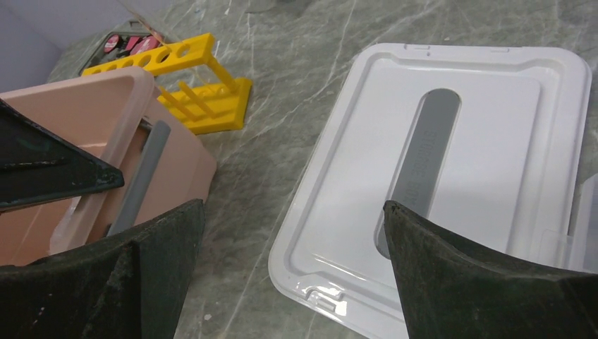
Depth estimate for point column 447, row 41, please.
0.34 m.

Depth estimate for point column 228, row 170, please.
0.37 m.

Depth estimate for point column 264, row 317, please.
0.28 m.

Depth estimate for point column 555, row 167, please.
0.23 m.

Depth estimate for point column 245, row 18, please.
0.51 m.

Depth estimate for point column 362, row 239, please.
0.26 m.

